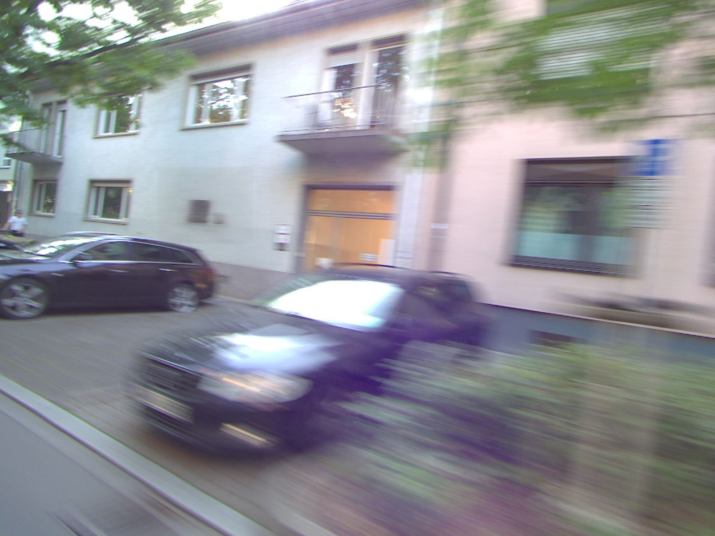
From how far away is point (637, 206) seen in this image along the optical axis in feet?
16.1

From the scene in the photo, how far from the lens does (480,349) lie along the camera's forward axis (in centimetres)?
594

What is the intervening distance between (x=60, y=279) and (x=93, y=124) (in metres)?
12.7

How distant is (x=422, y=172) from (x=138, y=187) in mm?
14785

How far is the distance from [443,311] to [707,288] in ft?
15.1

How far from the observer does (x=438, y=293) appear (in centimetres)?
509

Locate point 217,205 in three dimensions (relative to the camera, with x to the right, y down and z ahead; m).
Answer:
(-4.38, -1.88, 14.25)

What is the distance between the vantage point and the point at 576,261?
7.67 meters

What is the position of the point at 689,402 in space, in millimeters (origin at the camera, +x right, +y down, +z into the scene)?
(2590, 1012, 3256)

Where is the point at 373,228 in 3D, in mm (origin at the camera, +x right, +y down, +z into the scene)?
(542, -1240, 14584)

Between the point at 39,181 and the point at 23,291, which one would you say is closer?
the point at 23,291

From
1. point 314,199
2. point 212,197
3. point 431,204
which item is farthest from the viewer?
point 212,197

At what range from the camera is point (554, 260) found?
25.8ft

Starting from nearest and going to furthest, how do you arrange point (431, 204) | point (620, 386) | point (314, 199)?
point (620, 386) → point (431, 204) → point (314, 199)

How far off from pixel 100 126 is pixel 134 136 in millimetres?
2870

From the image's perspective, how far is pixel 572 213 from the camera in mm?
12296

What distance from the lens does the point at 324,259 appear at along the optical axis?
12.5 metres

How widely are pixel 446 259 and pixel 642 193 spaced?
14.2 feet

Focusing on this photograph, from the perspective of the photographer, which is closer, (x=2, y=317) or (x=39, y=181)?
(x=2, y=317)

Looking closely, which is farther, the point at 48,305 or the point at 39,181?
the point at 39,181

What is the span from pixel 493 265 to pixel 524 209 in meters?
1.39

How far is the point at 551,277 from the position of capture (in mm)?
7714

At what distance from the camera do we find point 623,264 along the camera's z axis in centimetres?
725
